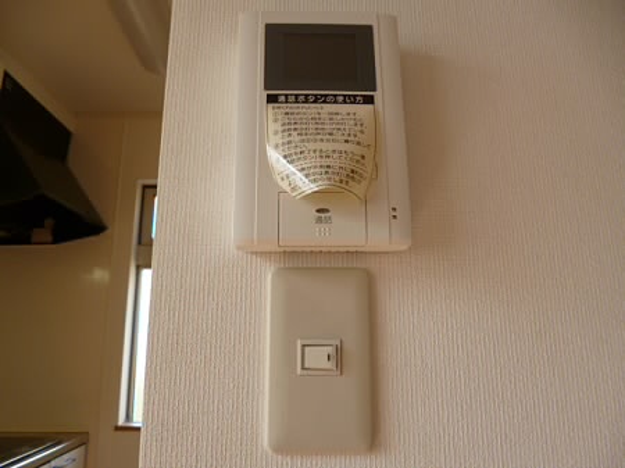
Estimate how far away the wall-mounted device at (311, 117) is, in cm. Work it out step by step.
Opposite edges: (321, 13), (321, 250)
True span ≈ 17.0 cm
Span in the image = 250 − 13 = 237 px
Focal length ≈ 430 px
Distance from the camera = focal length × true span ÷ span in the image = 430 × 17.0 ÷ 237 = 30.8 cm
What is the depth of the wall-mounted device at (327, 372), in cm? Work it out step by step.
Opposite edges: (320, 267), (320, 454)
True span ≈ 12.4 cm
Span in the image = 454 − 267 = 187 px
Distance from the camera = focal length × true span ÷ span in the image = 430 × 12.4 ÷ 187 = 28.5 cm
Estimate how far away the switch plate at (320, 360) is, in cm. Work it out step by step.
Opposite edges: (320, 268), (319, 454)
True span ≈ 12.4 cm
Span in the image = √((320 − 319)² + (454 − 268)²) = 186 px
Distance from the camera = focal length × true span ÷ span in the image = 430 × 12.4 ÷ 186 = 28.7 cm
